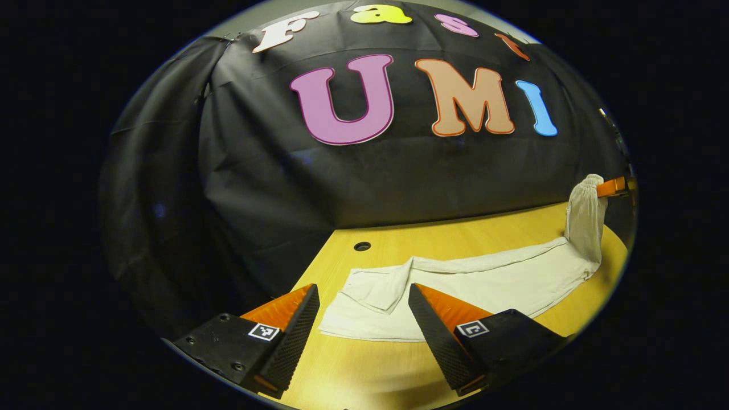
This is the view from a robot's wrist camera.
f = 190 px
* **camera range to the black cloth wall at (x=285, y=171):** 56.0 cm
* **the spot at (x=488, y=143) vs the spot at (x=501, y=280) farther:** the spot at (x=488, y=143)
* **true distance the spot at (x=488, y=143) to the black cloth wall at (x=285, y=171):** 67.4 cm
